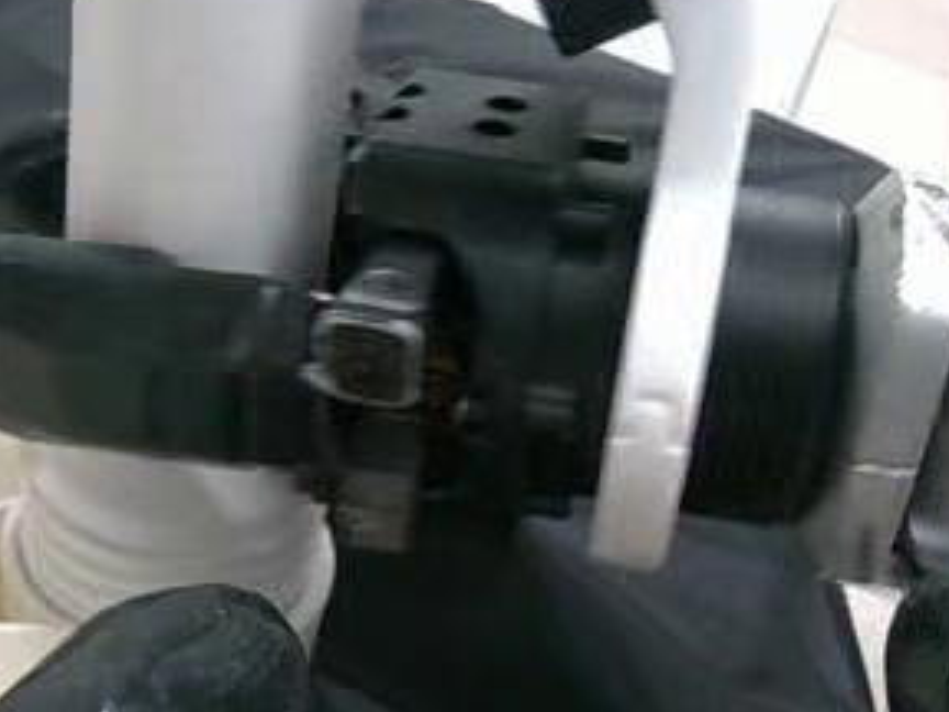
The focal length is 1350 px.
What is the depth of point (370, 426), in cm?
16.5
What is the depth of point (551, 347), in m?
0.165
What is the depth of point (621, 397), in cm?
15.7
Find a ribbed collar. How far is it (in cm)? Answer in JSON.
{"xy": [153, 535], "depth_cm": 18.2}
